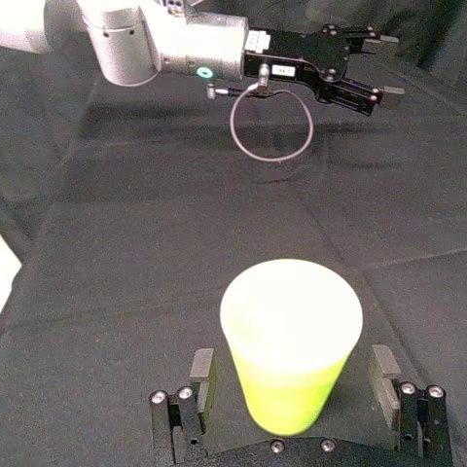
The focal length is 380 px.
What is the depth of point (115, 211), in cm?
36.4
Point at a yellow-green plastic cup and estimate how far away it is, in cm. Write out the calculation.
Position in the image: (291, 315)
Edge pixels: (273, 261), (320, 408)
Apparent size = √((320 - 273)² + (408 - 261)²) = 154 px
Actual size ≈ 7.7 cm
Distance = focal length · actual size / apparent size = 380 · 7.7 / 154 = 19.0 cm
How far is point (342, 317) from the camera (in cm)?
17.9
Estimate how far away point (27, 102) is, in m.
0.824
